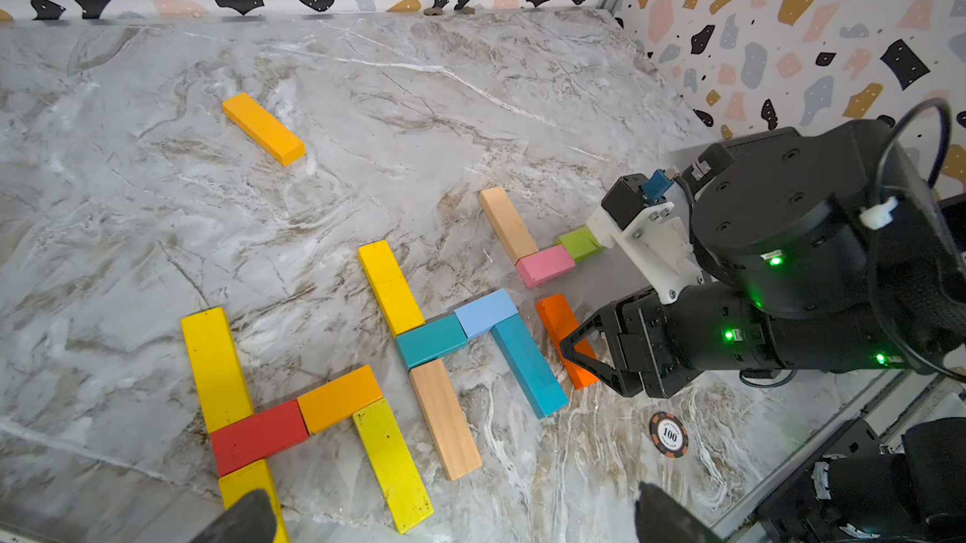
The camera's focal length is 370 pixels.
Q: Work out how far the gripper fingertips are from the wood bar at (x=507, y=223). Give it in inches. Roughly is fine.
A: 13
